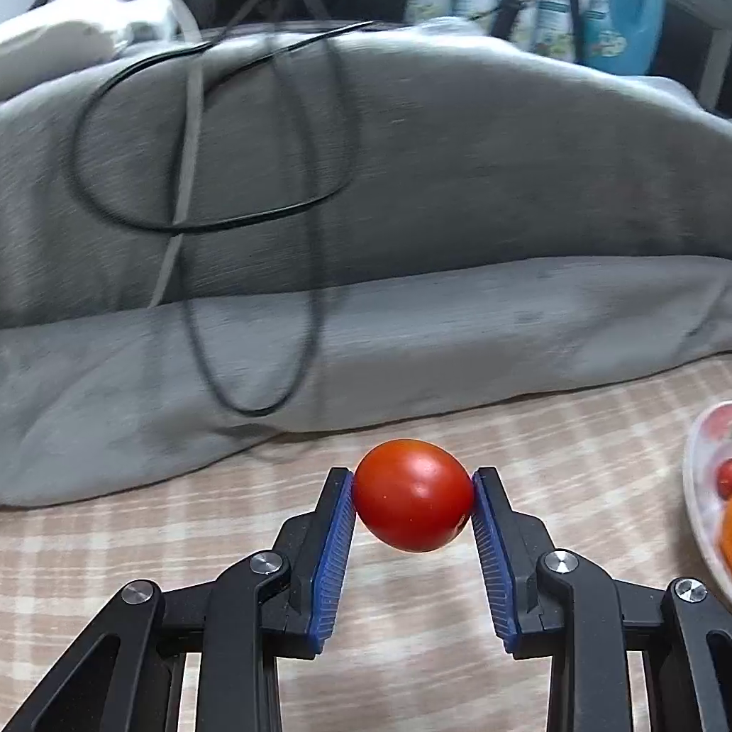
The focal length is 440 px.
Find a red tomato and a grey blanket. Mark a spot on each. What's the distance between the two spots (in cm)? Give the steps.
Red tomato: at (412, 494), depth ≈ 10.3 cm
Grey blanket: at (350, 321), depth ≈ 21.8 cm
Offset in the image plane ≈ 6.2 cm
Depth offset = 21.8 - 10.3 = 11.5 cm
Distance = √(offset in the image plane² + depth offset²) = √(6.2² + 11.5²) = 13.1 cm
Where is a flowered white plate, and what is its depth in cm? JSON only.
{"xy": [710, 435], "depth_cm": 23.5}
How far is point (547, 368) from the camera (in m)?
0.264
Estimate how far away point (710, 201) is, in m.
0.280
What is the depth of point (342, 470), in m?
0.116
